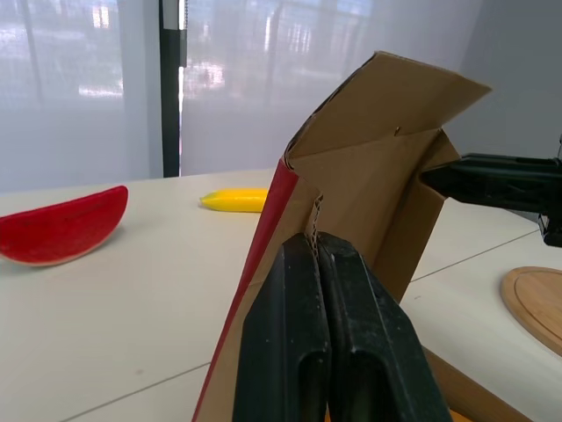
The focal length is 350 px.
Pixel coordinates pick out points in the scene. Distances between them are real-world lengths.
Input: Distance from pixel (162,369) to pixel (251,273)?
Output: Roughly 225 mm.
Input: Looking at this photo, what's the depth of pixel (390,243)?
Output: Roughly 246 mm from the viewpoint.
Input: Pixel (251,273) — depth?
Output: Roughly 101 mm.
Input: Work out whether pixel (162,369) or pixel (493,331) is the more distant one.
Output: Farther: pixel (493,331)
Input: Length of the straight line joining pixel (479,202) and pixel (145,103)?
Output: They're about 697 mm apart.
Input: Depth estimate for pixel (145,103), please.
Output: It's 729 mm away.
